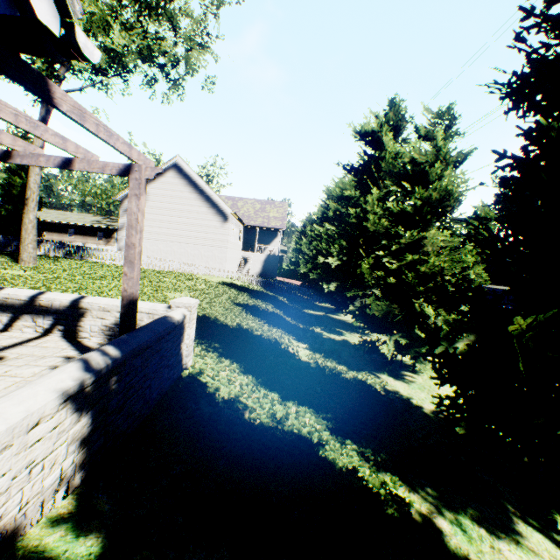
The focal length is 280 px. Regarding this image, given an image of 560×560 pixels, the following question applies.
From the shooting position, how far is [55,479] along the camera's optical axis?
89.4 inches

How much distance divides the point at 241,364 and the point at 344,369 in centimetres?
366

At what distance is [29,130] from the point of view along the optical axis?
116 inches

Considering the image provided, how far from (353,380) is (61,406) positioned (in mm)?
7547

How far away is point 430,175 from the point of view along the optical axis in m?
9.12

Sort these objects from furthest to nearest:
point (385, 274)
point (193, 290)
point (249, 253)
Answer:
point (249, 253) > point (193, 290) > point (385, 274)

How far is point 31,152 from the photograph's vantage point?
3.70 meters

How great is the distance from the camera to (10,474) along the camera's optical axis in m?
1.84

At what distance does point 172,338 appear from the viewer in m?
4.71

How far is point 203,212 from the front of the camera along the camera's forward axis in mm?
26062

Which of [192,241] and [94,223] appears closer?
[192,241]

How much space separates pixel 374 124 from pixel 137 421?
50.8ft

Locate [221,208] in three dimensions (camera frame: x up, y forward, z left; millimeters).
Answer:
(6638, 26062, 5416)

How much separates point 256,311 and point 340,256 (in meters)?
5.21

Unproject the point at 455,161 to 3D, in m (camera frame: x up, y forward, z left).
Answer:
(3.96, 9.35, -5.86)

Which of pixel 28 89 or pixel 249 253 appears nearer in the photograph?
pixel 28 89

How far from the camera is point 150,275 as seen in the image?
63.3 ft

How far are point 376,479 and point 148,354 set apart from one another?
12.0 feet

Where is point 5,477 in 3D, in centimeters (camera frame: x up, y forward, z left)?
(-128, 181, 177)

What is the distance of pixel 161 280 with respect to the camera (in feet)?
57.1

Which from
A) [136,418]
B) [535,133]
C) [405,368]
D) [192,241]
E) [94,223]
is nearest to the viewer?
[136,418]

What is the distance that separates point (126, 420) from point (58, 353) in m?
2.38

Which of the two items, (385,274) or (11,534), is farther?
(385,274)
